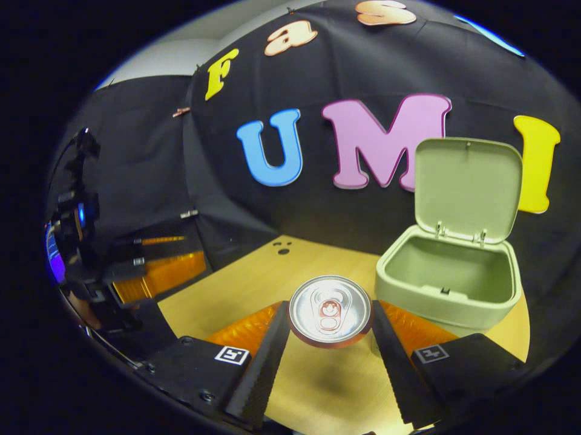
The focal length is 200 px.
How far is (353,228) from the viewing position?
0.654m

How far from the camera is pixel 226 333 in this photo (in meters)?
0.091

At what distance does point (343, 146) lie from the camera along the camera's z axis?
49.3 cm

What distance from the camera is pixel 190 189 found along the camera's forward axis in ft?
2.932

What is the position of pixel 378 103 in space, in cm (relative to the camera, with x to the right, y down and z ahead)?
(19.8, -32.8, 36.8)

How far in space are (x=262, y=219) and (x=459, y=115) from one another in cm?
87.0

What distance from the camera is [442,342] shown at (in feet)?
0.176

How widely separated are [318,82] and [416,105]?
0.289 meters

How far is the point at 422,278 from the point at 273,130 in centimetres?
67.4

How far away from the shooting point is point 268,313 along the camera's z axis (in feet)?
0.401

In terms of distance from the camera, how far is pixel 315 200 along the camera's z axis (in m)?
0.675

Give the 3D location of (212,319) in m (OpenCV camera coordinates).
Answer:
(-0.262, 0.345, 0.489)

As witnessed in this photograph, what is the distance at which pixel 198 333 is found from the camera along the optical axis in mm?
425

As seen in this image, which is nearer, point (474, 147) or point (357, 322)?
point (357, 322)

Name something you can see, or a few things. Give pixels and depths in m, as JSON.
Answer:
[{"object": "pop can", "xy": [329, 309], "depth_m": 0.109}, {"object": "garbage bin", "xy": [450, 284], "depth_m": 0.297}]

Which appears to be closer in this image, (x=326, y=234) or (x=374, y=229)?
(x=374, y=229)

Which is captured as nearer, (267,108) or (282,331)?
(282,331)

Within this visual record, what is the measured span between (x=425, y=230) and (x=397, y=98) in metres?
0.361
